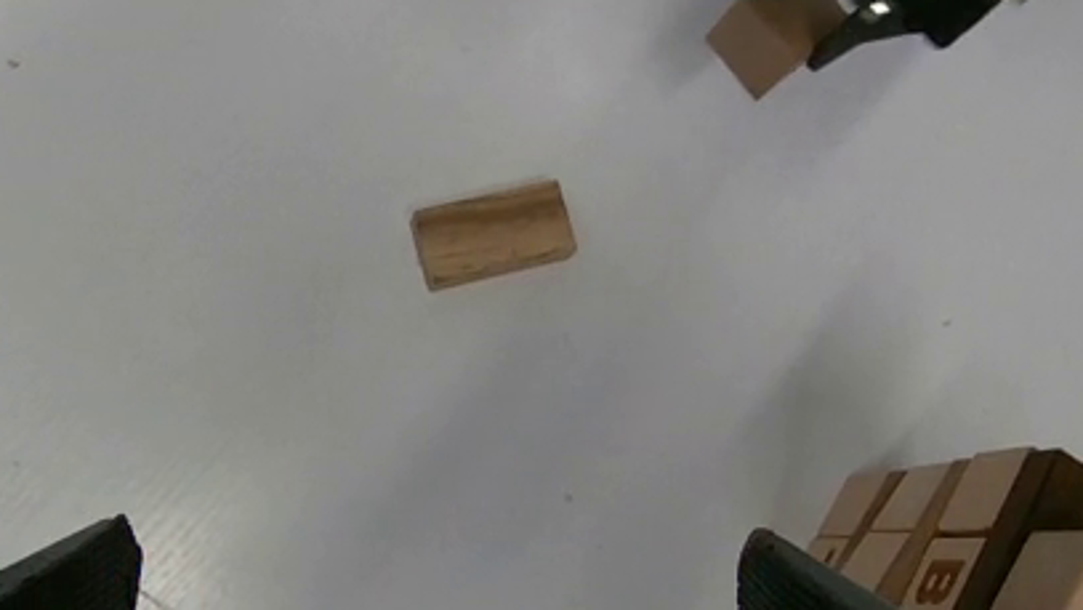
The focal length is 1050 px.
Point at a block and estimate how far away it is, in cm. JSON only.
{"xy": [504, 233], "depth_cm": 40.4}
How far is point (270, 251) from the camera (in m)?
0.40
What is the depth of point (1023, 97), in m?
0.46
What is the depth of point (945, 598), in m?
0.31
